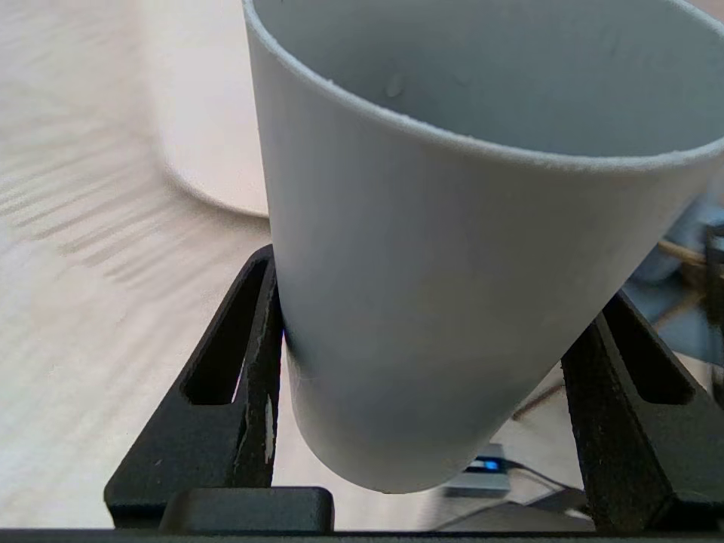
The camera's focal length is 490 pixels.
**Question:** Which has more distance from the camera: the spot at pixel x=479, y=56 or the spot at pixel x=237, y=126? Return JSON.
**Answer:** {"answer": "spot at pixel x=237, y=126"}

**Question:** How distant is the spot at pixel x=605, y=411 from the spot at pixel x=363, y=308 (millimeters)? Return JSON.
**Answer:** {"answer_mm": 48}

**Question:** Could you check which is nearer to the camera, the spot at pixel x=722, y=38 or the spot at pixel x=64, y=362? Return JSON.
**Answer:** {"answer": "spot at pixel x=722, y=38"}

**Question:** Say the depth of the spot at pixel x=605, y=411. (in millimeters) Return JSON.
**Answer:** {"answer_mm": 87}

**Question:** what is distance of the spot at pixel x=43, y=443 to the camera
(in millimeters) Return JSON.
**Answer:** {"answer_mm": 250}

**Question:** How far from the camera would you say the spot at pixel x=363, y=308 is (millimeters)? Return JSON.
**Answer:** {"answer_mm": 79}

